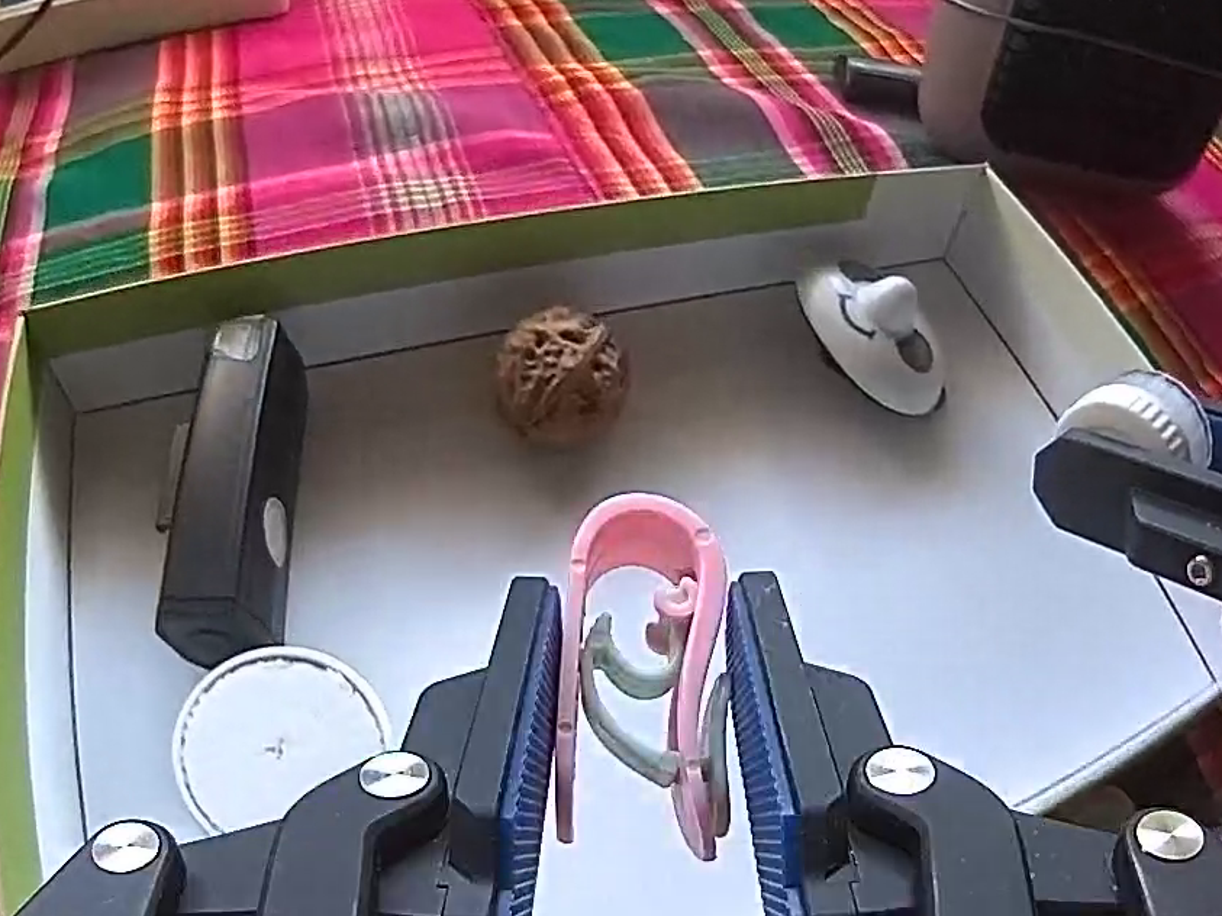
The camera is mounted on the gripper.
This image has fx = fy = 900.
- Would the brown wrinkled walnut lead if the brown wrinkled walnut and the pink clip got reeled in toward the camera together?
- No
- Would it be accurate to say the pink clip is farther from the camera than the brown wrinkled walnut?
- No
